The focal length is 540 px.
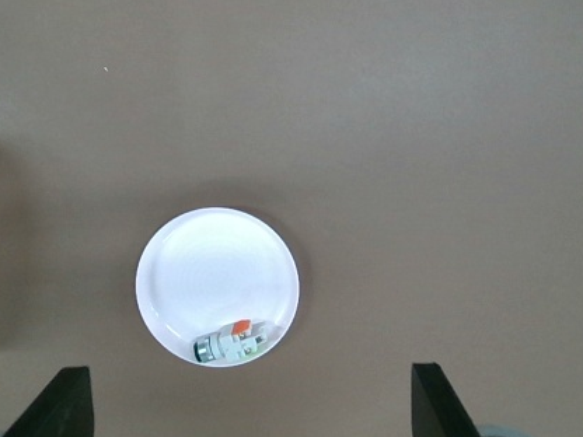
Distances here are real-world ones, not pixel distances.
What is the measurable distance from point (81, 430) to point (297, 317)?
499 mm

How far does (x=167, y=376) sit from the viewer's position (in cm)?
65.4

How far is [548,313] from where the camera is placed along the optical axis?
2.074 feet

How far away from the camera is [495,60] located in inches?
22.95

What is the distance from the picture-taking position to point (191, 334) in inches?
24.92

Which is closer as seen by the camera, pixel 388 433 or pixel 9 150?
pixel 9 150

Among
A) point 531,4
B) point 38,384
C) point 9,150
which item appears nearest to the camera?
point 531,4

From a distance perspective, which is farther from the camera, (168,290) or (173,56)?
(168,290)

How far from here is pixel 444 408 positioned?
0.126 meters

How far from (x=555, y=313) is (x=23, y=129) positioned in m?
0.644

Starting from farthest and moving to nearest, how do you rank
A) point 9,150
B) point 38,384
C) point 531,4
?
point 38,384
point 9,150
point 531,4

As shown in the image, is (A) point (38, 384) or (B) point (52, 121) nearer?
(B) point (52, 121)

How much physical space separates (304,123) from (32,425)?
1.662 ft

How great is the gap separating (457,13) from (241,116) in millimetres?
262

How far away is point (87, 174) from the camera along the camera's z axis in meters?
0.613

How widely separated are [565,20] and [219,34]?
0.378m

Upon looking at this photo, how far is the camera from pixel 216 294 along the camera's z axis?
629 mm

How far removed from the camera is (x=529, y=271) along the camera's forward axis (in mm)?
624

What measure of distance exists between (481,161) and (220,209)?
11.60 inches

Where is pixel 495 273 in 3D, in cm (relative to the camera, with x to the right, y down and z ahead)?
(23.3, 6.2, 62.5)

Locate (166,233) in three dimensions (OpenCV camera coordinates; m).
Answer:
(-0.140, 0.016, 0.609)

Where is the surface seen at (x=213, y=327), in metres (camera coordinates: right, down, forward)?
(-0.089, 0.124, 0.634)

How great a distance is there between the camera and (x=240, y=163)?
608 millimetres
